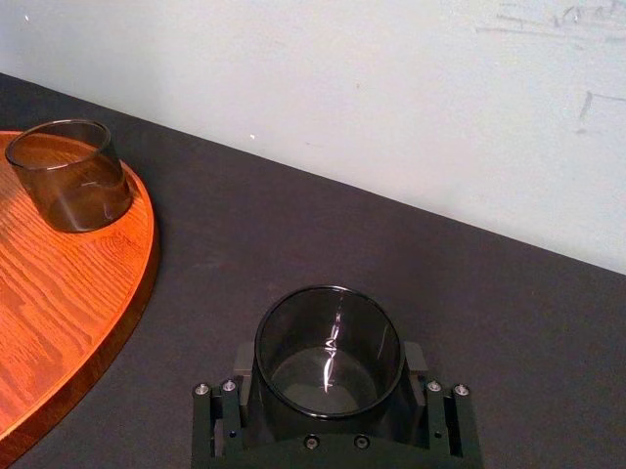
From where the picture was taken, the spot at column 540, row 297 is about 27.6 centimeters away.
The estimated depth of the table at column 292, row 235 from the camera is 31.0 centimeters.
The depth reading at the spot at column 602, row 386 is 22.8 centimeters.
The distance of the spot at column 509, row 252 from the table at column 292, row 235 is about 17.5 centimeters.
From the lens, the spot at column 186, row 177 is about 36.1 centimeters away.
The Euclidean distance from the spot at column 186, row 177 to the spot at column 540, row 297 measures 31.3 centimeters.
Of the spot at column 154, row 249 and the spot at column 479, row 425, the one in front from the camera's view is the spot at column 479, row 425.
